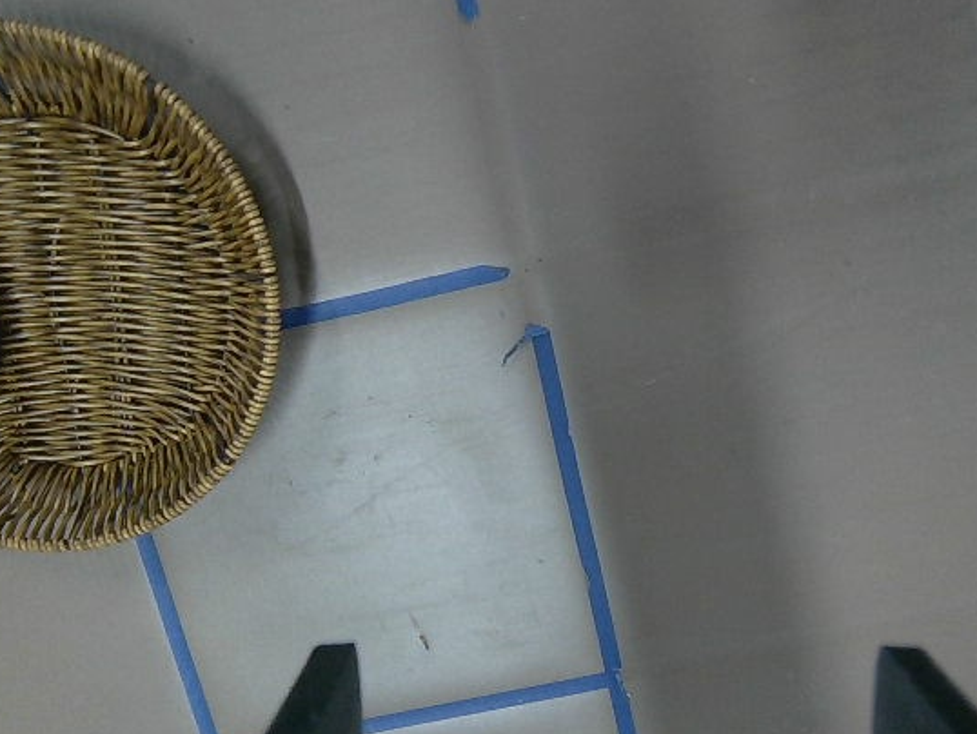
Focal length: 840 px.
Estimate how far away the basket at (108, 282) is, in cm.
39.0
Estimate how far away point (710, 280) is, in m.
0.42
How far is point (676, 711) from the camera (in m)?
0.47
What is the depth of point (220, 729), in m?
0.47
